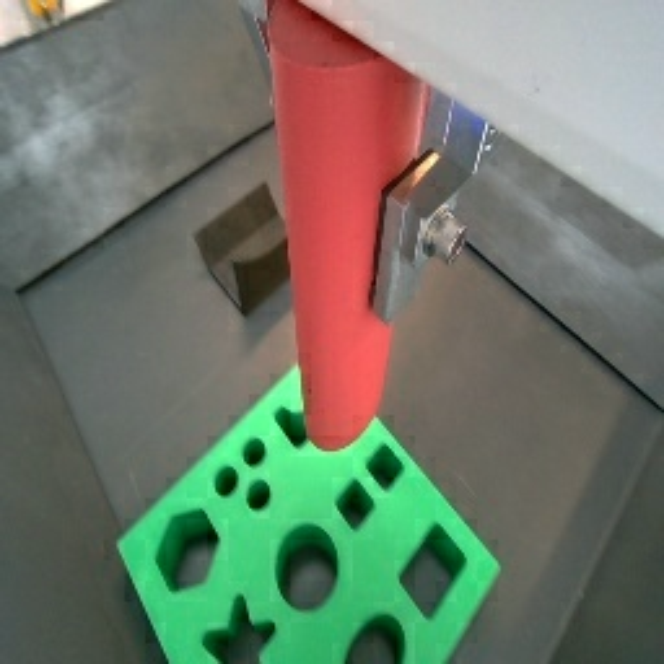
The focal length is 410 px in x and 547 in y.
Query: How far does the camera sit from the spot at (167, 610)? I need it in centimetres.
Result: 32.0 cm
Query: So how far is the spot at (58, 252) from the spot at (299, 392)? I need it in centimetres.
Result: 38.6 cm
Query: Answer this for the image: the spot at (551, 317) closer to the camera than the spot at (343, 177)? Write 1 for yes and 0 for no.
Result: 0
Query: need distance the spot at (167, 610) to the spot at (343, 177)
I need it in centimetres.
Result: 31.9 cm
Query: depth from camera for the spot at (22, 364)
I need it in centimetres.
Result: 44.7 cm
